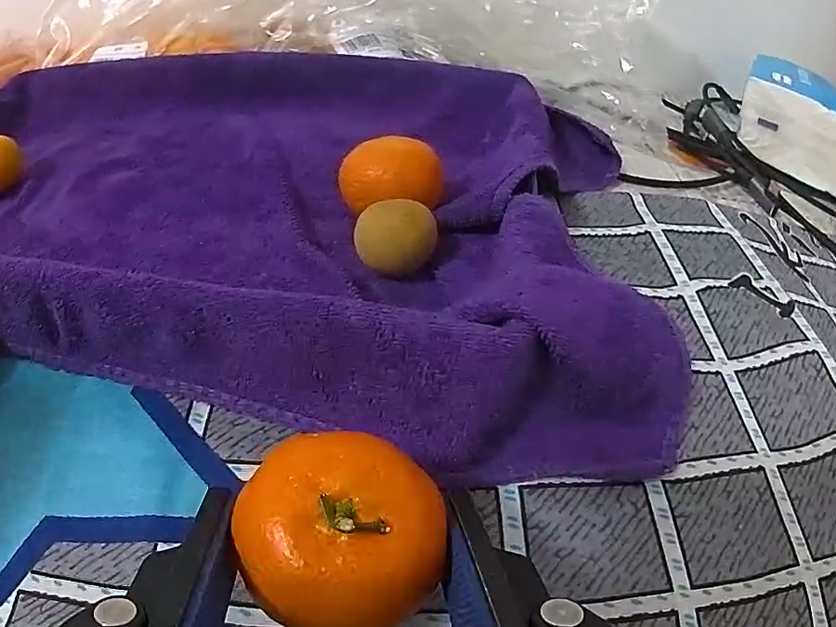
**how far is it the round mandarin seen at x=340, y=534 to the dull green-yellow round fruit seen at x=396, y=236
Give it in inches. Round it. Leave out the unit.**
5

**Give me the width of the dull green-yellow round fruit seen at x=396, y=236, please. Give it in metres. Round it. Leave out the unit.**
0.03

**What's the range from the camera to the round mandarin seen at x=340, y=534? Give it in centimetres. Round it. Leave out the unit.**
9

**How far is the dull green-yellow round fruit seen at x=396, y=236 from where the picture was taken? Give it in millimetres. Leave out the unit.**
183

